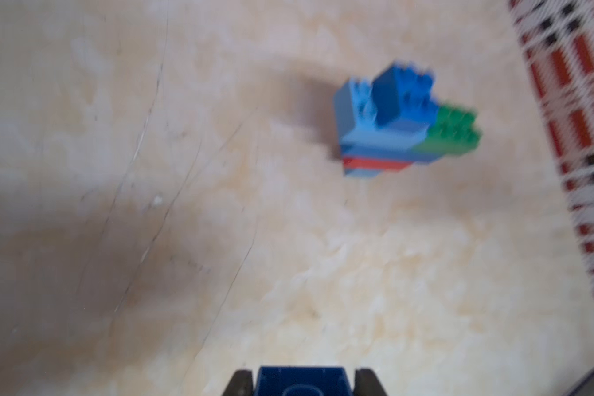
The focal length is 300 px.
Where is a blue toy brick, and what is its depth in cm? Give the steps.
Pixel: (402, 85)
Opposite edges: (374, 101), (430, 93)
Span in pixels = sqrt((430 - 374)**2 + (101 - 93)**2) = 57 px
True span ~ 3.5 cm
Distance = focal length * true span / span in pixels = 300 * 3.5 / 57 = 18.4 cm
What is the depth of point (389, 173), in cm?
29.5
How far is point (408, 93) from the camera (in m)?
0.175
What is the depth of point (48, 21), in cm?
17.8
